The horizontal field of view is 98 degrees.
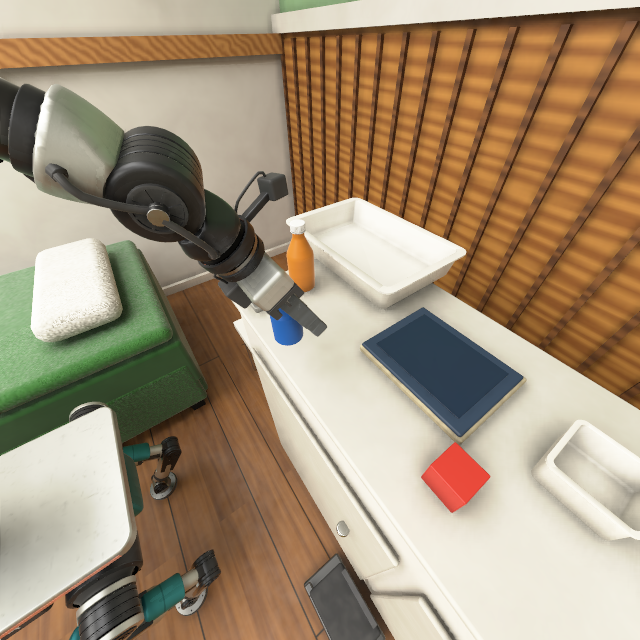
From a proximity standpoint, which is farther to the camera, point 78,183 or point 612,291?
point 612,291

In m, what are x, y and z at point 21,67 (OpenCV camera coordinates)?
(-1.216, -1.029, 1.123)

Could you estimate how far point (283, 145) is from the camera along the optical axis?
1895 mm

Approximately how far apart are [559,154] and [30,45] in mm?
1930

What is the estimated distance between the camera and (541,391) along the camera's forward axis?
1.496 feet

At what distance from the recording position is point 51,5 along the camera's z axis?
1.081 meters

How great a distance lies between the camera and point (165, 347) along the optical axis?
102.8cm

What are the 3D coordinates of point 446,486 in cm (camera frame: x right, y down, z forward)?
(14.9, 19.6, 32.4)

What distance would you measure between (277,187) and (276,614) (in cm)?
121.7

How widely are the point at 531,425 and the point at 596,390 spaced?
14.8 centimetres

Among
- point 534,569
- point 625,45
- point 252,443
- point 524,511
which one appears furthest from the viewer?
point 252,443

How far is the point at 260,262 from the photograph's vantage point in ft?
1.004

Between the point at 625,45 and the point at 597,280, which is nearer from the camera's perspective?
the point at 625,45

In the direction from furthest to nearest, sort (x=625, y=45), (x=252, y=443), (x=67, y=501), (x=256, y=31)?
(x=256, y=31) → (x=252, y=443) → (x=625, y=45) → (x=67, y=501)

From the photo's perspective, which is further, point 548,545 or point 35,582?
point 35,582

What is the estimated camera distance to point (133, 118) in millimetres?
1396

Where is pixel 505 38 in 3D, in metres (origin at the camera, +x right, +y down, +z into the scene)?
(0.529, -0.802, 0.785)

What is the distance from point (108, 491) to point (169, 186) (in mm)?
686

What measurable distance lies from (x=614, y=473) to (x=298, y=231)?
603 millimetres

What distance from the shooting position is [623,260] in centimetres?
77.8

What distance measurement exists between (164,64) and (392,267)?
160.1 cm

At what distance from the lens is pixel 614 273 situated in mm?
805

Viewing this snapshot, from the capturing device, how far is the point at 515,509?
344 millimetres
